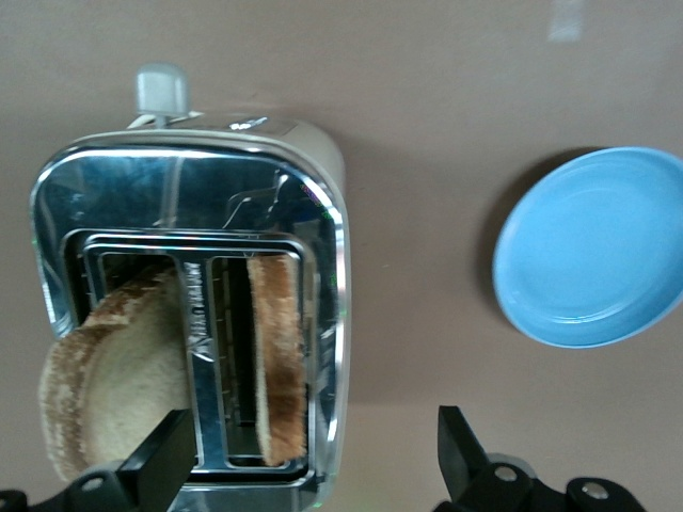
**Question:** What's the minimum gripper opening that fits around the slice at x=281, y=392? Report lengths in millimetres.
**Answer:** 22

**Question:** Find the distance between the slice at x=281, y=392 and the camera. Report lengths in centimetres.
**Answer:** 19.8

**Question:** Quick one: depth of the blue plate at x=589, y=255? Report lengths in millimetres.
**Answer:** 395

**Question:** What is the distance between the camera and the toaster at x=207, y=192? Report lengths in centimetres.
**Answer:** 18.5

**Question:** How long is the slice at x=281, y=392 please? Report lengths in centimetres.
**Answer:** 10.4

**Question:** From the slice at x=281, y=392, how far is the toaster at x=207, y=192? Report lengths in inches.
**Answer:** 3.9

